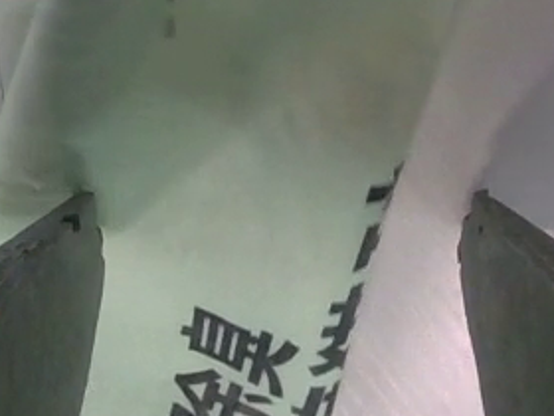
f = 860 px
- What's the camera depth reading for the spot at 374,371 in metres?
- About 0.185 metres.
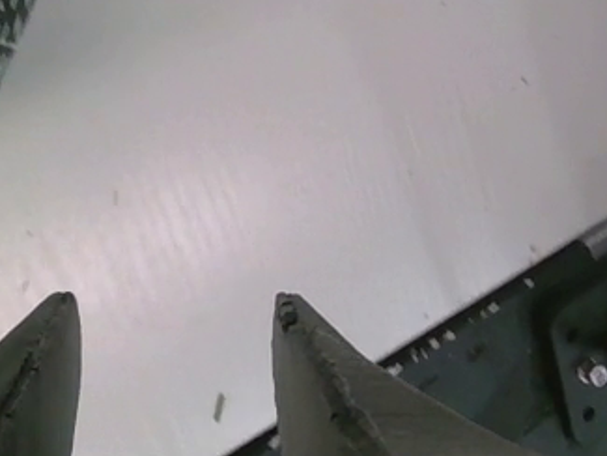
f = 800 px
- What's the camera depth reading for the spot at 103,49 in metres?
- About 0.222 metres.
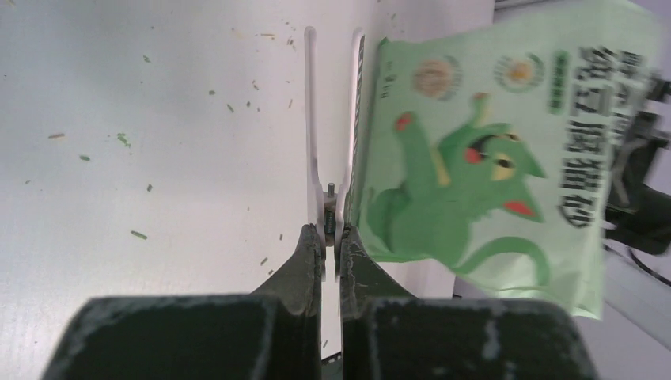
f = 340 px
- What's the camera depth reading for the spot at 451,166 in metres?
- About 0.307 metres.
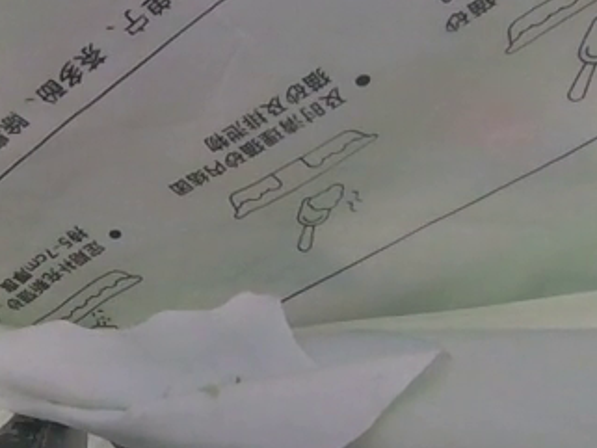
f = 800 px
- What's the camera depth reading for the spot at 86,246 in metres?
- About 0.130 metres.
